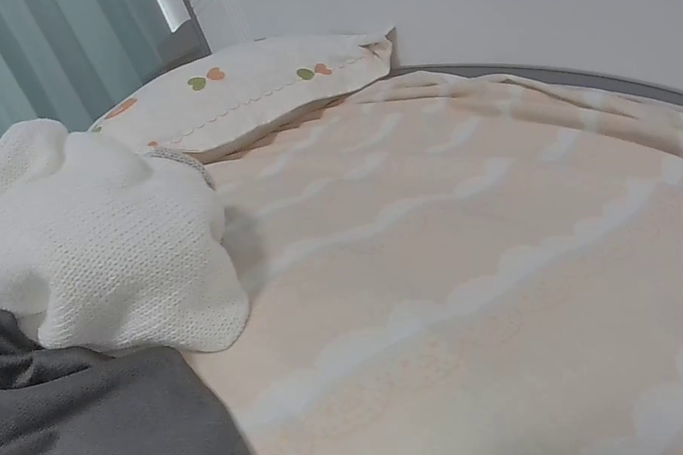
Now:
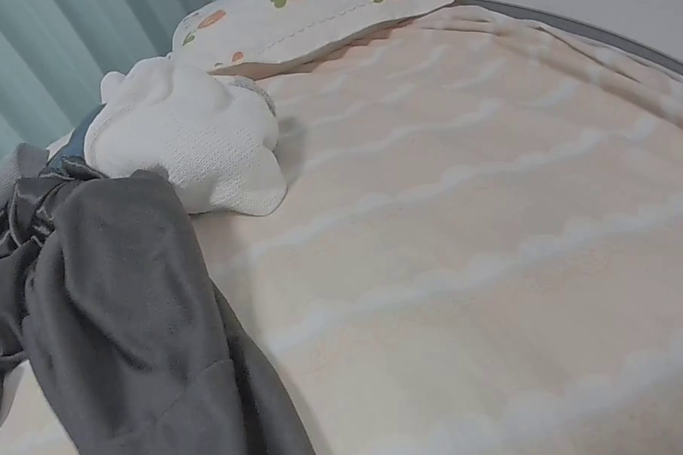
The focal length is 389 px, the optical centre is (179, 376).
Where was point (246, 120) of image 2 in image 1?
[179, 195]
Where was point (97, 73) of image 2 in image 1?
hidden
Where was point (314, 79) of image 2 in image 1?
[248, 164]
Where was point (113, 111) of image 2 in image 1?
out of view
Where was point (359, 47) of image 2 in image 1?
[290, 130]
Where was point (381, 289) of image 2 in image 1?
out of view
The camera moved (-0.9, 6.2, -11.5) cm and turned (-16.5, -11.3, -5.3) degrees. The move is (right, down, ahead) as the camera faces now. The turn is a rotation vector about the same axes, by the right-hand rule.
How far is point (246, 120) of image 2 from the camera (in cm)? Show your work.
Match in image 1: (179, 195)
Lens distortion: too large to triangulate
Depth by eye ≈ 24.4 cm
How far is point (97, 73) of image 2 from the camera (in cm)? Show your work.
Match in image 1: hidden, so can't triangulate
Depth by eye ≈ 113.8 cm
